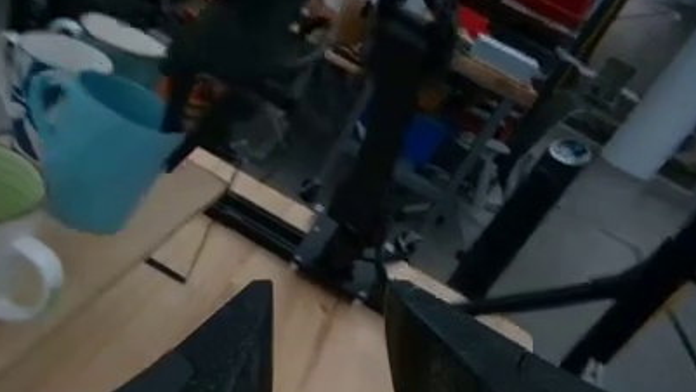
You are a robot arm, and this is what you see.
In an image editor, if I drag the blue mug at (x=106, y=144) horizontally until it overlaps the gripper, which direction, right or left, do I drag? Right.
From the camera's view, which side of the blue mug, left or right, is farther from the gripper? Left.
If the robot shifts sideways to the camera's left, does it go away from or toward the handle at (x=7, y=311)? Toward.
